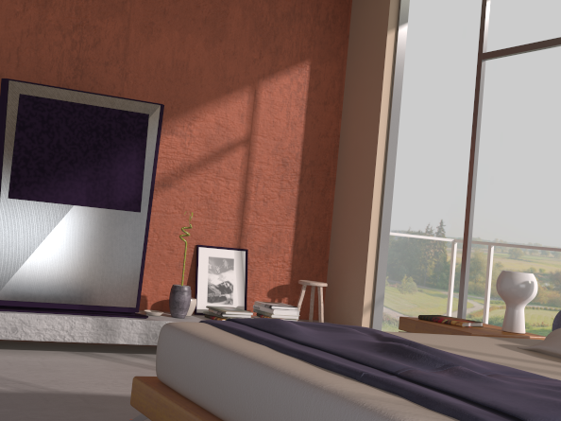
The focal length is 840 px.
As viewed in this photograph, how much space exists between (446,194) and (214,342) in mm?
20881

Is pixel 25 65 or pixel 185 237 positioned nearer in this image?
pixel 25 65

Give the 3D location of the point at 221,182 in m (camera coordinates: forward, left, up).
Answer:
(6.88, 0.49, 0.23)

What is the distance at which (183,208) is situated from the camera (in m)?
6.72

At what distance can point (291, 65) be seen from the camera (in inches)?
282

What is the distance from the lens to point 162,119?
661cm

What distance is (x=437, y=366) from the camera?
110 inches

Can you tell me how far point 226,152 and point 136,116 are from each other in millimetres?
1028

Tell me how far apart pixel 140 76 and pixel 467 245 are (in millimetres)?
2789

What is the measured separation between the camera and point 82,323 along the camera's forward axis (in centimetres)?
576

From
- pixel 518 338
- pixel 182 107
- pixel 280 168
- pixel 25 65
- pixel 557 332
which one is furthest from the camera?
pixel 280 168

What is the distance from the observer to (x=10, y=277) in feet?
18.4

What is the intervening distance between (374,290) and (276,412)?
14.3 ft

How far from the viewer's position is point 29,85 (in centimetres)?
572

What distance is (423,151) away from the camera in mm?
23613

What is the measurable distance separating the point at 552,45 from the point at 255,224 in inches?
108

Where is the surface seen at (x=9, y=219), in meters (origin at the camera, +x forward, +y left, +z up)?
(5.62, 1.85, -0.07)

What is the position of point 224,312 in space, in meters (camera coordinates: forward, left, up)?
(6.37, 0.43, -0.77)

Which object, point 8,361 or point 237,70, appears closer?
point 8,361

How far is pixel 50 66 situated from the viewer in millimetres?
6166

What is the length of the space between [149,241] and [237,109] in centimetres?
133

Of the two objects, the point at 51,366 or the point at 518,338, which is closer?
the point at 518,338

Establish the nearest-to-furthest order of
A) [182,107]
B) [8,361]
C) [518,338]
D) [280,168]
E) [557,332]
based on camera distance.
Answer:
[557,332]
[518,338]
[8,361]
[182,107]
[280,168]
